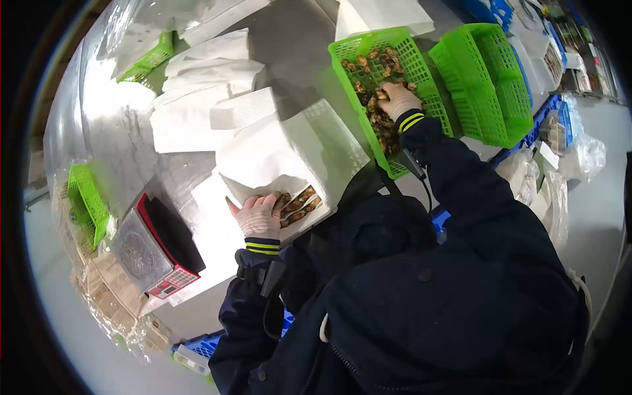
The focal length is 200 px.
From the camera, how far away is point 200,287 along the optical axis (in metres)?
0.555

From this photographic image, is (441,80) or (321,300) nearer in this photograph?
(321,300)

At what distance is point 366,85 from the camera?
18.39 inches

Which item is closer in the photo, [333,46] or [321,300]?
[321,300]

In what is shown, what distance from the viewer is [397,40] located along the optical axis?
0.413 metres

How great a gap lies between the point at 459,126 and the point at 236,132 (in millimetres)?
641

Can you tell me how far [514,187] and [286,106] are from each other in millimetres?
1679

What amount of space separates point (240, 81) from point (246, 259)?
40.4 centimetres

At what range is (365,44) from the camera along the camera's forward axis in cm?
38.5

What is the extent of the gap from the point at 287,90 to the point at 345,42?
191 millimetres

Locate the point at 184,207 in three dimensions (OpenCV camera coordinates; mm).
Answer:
(-435, 31, 486)

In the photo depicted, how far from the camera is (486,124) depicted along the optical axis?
0.404 m

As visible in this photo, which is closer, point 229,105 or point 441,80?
point 229,105

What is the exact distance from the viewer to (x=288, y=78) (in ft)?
1.475

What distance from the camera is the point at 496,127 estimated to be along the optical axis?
14.77 inches

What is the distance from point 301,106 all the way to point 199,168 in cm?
31.9

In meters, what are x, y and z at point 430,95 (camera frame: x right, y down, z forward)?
(0.256, -0.262, 0.426)

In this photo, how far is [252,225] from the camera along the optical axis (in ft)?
1.208

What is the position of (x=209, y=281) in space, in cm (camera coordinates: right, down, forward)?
(-41.4, 28.7, 55.5)

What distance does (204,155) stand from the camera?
0.456m

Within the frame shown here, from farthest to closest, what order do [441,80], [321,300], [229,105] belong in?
[441,80]
[229,105]
[321,300]

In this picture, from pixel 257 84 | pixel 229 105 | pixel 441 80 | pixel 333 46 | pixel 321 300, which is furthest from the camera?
pixel 441 80

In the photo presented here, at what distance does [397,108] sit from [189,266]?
2.368 ft
